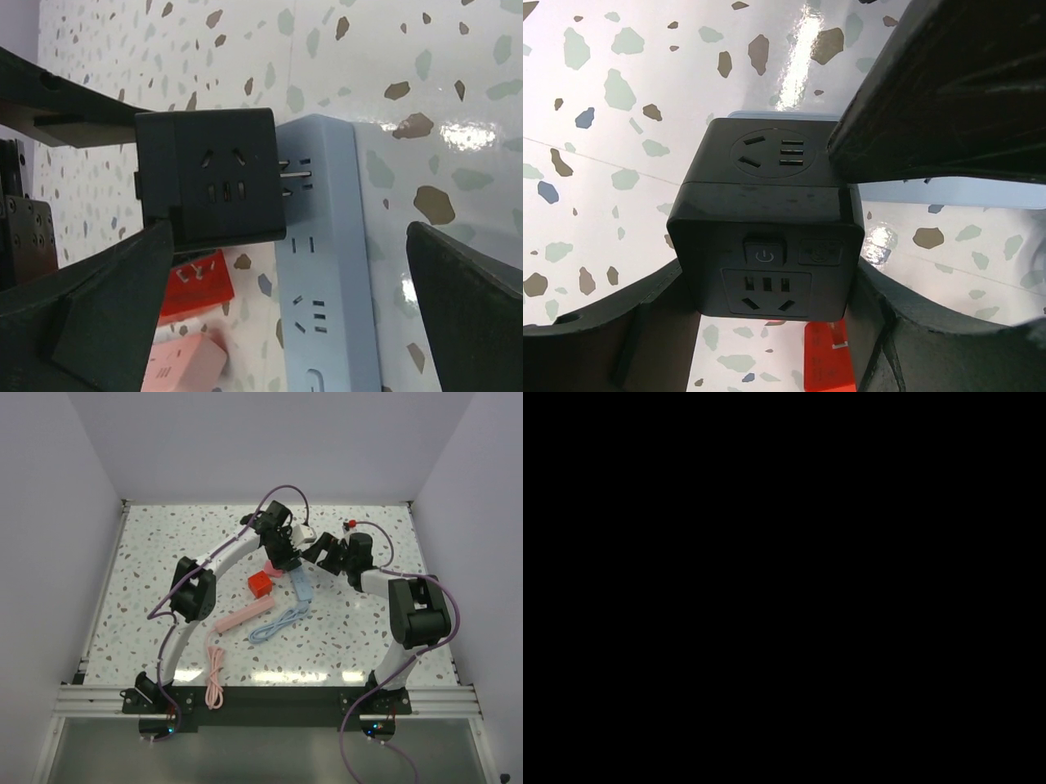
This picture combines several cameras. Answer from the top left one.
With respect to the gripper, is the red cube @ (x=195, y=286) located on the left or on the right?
That's left.
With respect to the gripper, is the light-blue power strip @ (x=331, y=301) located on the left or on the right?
That's right.
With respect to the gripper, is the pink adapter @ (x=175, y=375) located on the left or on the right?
That's left.
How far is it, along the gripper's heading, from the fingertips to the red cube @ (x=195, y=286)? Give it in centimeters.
Roughly 4.1 cm.
